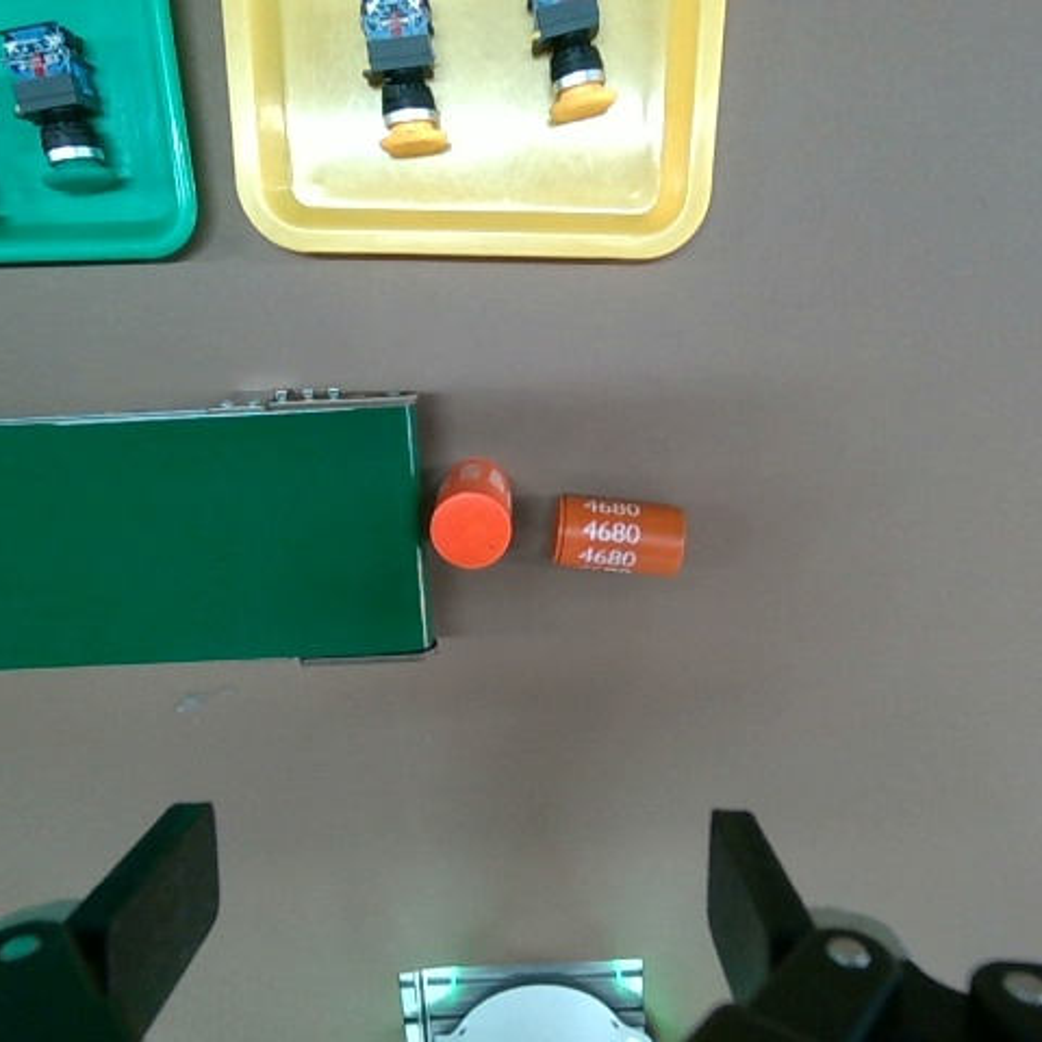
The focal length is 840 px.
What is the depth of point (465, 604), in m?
0.578
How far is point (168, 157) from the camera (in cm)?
48.1
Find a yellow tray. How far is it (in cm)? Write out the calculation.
Position in the image: (611, 185)
Endpoints: (233, 130), (715, 130)
Size in the image = 715 - 233 = 482 px
True size ≈ 26.6 cm
Depth = focal length × true size / size in the image = 840 × 26.6 / 482 = 46.4 cm
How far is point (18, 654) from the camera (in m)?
0.500
